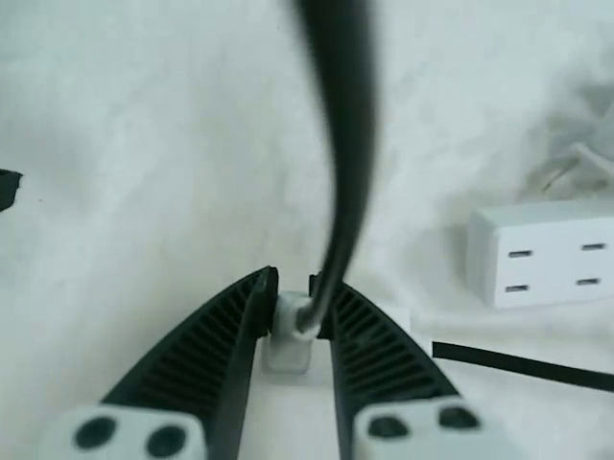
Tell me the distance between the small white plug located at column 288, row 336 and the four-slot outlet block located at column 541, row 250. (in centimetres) 8 centimetres.
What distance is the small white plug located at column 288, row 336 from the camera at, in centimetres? 13 centimetres.
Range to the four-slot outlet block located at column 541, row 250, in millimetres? 131 millimetres.
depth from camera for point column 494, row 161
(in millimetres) 170 millimetres.
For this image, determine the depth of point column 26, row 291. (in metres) 0.17 metres.
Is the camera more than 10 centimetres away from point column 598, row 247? Yes.
